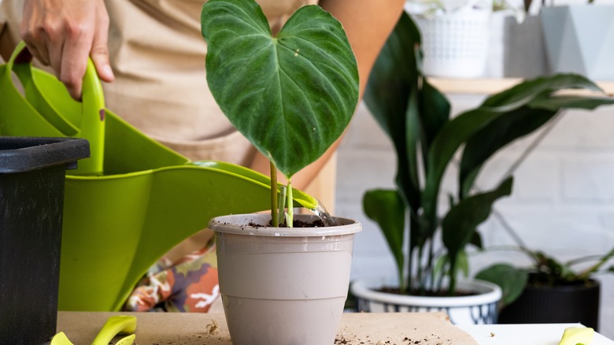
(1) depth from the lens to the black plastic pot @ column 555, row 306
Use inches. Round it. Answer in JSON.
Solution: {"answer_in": 64}
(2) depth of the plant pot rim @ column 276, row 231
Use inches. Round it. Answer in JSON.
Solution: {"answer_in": 35}
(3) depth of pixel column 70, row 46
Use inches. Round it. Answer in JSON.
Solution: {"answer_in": 40}
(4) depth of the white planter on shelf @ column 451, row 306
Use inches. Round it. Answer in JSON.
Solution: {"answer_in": 57}
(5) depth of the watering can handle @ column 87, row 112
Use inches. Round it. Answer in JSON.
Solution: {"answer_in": 40}
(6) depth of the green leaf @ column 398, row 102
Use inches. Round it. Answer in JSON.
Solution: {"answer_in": 61}
